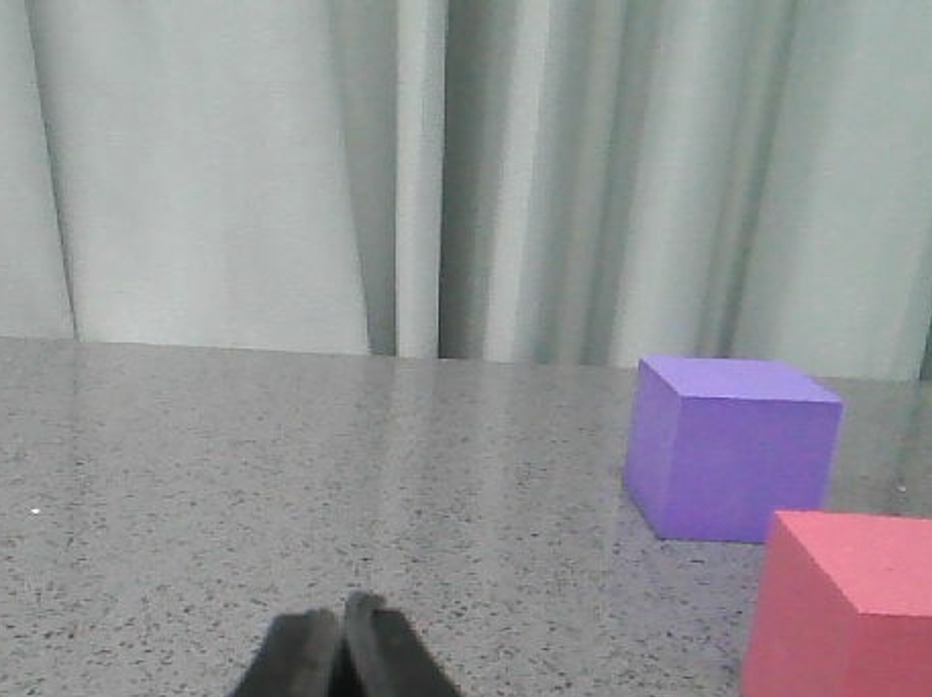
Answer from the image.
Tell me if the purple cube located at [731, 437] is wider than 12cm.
No.
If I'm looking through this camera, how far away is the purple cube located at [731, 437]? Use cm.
38.2cm or so.
